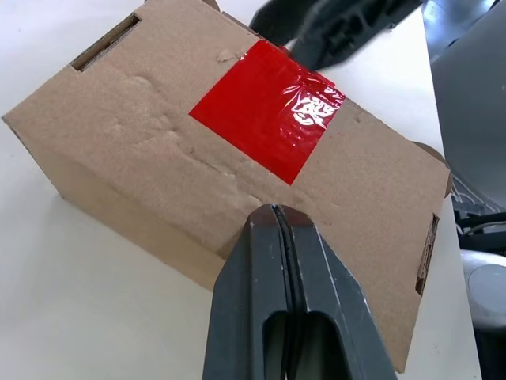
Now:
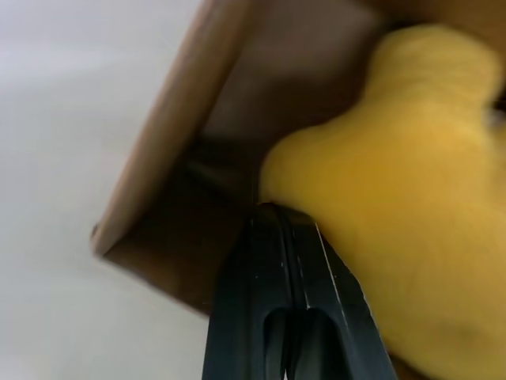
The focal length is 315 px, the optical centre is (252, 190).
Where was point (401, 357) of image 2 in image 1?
out of view
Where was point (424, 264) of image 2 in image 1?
out of view
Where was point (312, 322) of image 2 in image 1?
on the gripper
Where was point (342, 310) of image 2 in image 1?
on the gripper
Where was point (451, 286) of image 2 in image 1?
out of view
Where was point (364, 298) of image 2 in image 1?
on the gripper
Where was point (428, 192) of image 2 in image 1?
out of view
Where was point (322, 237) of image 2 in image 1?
on the gripper
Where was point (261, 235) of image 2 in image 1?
on the gripper
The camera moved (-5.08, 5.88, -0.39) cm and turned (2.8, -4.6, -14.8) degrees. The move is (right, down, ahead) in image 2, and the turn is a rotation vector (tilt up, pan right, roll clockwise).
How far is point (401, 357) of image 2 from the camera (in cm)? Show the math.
In image 1: out of view, so can't triangulate
Depth by eye ~ 8.1 cm
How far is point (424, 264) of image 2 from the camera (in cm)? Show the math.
In image 1: out of view, so can't triangulate
Depth by eye ~ 7.4 cm
